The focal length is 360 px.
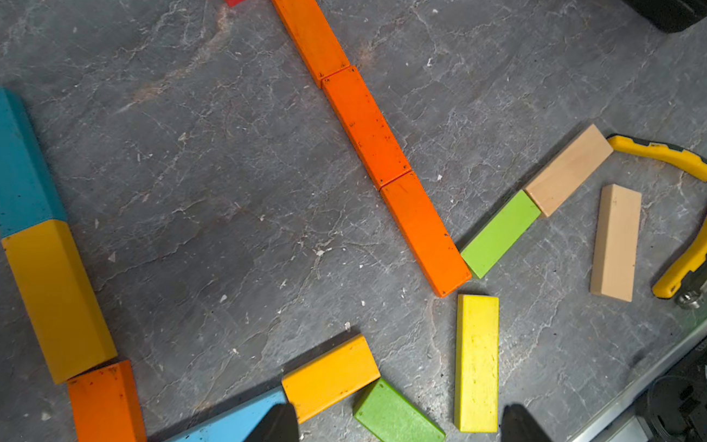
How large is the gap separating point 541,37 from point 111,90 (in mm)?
353

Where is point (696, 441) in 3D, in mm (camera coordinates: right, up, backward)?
(271, -163, -257)

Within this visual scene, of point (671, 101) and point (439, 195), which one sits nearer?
point (439, 195)

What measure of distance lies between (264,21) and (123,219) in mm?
173

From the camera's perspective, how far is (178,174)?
0.901 ft

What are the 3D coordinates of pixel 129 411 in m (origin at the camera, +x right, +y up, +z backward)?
(-0.133, -0.107, -0.237)

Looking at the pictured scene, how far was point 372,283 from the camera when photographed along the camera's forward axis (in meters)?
0.27

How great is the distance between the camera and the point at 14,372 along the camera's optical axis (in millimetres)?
250

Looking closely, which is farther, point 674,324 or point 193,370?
point 674,324

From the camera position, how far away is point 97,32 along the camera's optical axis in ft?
0.94

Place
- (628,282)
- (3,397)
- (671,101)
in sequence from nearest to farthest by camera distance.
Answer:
(3,397) < (628,282) < (671,101)

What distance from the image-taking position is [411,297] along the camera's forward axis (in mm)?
272

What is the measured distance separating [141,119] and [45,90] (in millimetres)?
63

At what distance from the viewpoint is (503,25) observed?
0.32 meters

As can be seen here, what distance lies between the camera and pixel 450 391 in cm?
26.3

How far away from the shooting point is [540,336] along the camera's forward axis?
0.28 metres

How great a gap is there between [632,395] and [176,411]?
13.52 inches

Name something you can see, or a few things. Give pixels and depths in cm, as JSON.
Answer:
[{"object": "tan block", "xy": [569, 168], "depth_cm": 28.6}, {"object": "orange run", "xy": [367, 129], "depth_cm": 27.6}, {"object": "light green block", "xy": [500, 232], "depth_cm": 27.4}]
